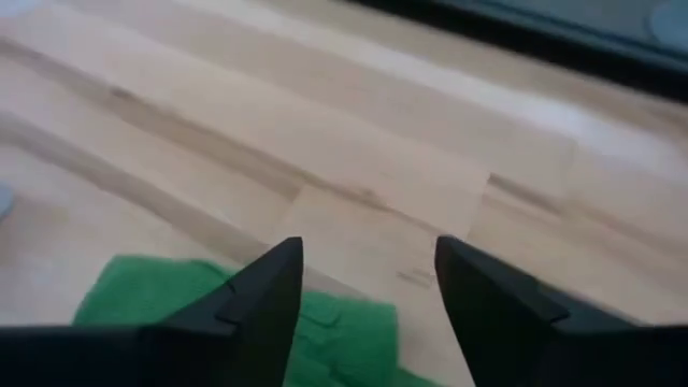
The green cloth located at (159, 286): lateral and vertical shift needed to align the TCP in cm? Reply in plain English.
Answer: Just 7.5 cm left and 1.8 cm down.
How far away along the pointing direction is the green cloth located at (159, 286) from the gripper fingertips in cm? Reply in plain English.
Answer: Around 0.6 cm to go.
